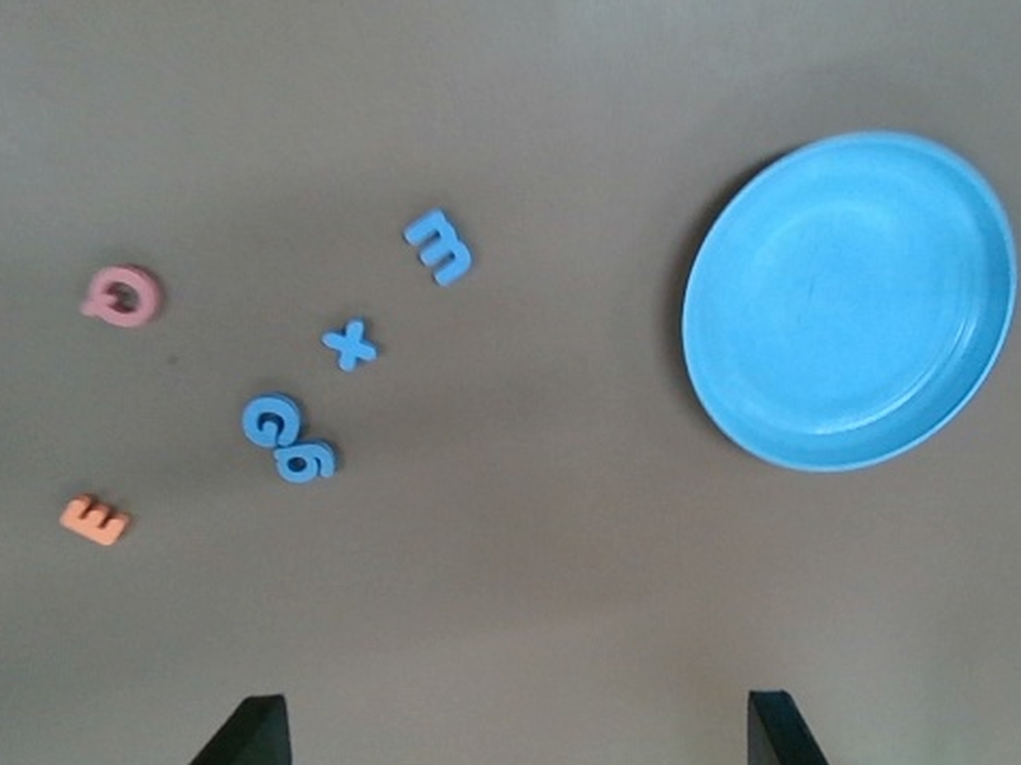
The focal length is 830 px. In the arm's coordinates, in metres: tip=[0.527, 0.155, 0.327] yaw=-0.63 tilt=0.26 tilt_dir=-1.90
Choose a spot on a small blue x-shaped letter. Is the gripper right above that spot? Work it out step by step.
Small blue x-shaped letter: pixel (347, 342)
Going straight down, the gripper lands at: (500, 308)
Error right in the picture ~ -0.086 m
Error up in the picture ~ -0.014 m
Picture right, in the arm's axes = (cos(yaw), sin(yaw)) = (cos(-0.63), sin(-0.63)) = (0.808, -0.589)
Picture up, in the arm's axes = (-sin(yaw), cos(yaw)) = (0.589, 0.808)
Move = error right * picture right + error up * picture up = -0.086 * (0.808, -0.589) + (-0.014) * (0.589, 0.808) = (-0.078, 0.039) m
New position = tip + move = (0.527, 0.155) + (-0.078, 0.039) = (0.449, 0.194) m
Length of the move = sqrt((-0.078)**2 + 0.039**2) = 0.087 m
Lined up (within 0.02 m)? 0.087 >= 0.02, so no
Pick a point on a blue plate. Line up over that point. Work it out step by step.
Blue plate: pixel (851, 289)
Going straight down, the gripper lands at: (500, 308)
Error right in the picture ~ 0.206 m
Error up in the picture ~ 0.006 m
Picture right, in the arm's axes = (cos(yaw), sin(yaw)) = (cos(-0.63), sin(-0.63)) = (0.808, -0.589)
Picture up, in the arm's axes = (-sin(yaw), cos(yaw)) = (0.589, 0.808)
Move = error right * picture right + error up * picture up = 0.206 * (0.808, -0.589) + 0.006 * (0.589, 0.808) = (0.170, -0.116) m
New position = tip + move = (0.527, 0.155) + (0.170, -0.116) = (0.697, 0.039) m
Length of the move = sqrt(0.170**2 + (-0.116)**2) = 0.206 m
Lined up to begin with (within 0.02 m)? 0.206 >= 0.02, so no
